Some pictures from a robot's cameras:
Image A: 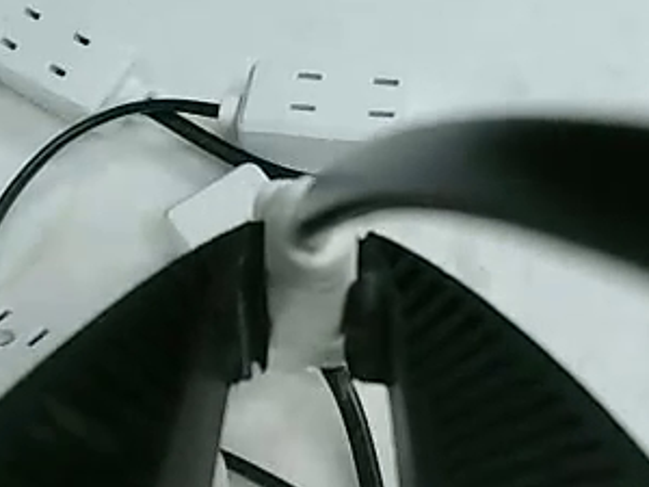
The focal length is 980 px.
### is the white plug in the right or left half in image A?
Left.

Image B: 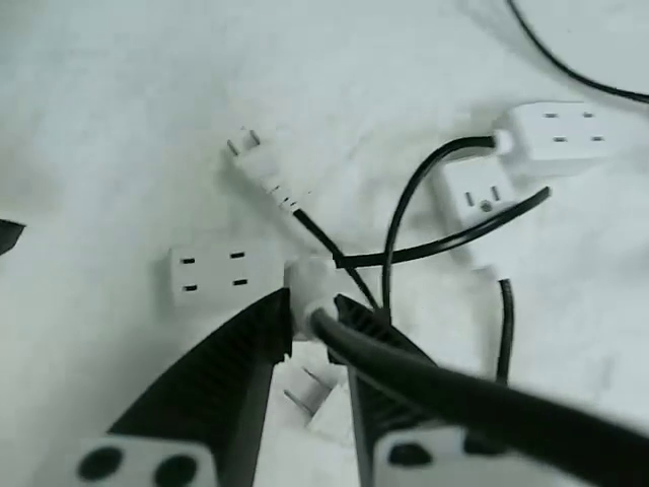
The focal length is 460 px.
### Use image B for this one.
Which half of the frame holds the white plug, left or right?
Right.

